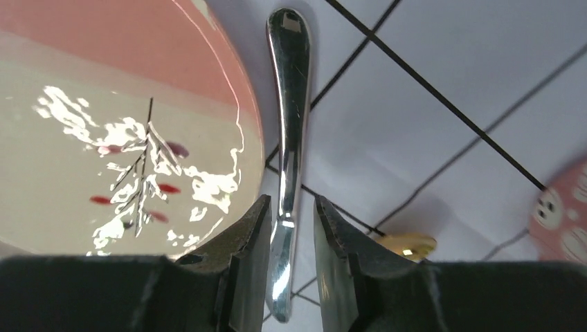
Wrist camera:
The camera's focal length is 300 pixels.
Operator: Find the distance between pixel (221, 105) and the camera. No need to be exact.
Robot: 14cm
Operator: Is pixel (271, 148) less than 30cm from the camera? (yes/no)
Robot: Yes
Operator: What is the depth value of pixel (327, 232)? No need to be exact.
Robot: 10cm
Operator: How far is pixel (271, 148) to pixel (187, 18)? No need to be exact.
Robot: 7cm
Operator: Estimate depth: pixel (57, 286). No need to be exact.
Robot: 3cm
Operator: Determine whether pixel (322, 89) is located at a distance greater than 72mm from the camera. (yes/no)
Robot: Yes
